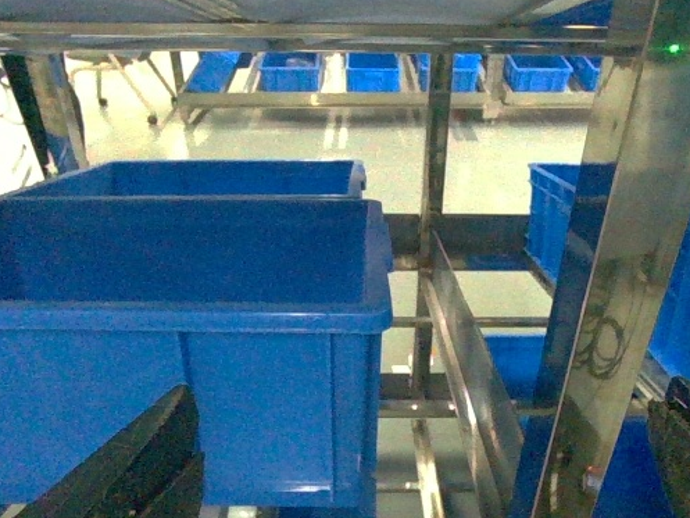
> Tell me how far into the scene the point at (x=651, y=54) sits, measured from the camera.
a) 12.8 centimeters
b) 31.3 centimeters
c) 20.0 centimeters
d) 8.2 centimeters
c
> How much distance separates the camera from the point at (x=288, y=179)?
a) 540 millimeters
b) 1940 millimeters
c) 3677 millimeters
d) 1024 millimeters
d
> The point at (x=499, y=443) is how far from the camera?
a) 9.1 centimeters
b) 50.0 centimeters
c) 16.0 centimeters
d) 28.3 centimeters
b
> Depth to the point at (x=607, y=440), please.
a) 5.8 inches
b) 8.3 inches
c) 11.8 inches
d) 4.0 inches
c
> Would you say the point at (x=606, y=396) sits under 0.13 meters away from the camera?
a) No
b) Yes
a
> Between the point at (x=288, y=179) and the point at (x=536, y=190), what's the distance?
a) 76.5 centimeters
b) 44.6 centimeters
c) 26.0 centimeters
b
